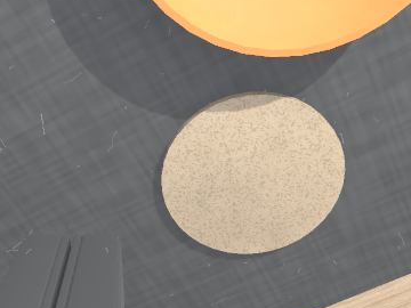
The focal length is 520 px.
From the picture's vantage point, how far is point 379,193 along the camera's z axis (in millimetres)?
276

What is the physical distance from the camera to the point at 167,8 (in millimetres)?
197

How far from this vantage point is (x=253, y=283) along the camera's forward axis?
0.298 metres

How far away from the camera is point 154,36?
226mm

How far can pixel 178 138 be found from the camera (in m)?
0.246

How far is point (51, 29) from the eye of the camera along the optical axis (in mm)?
221

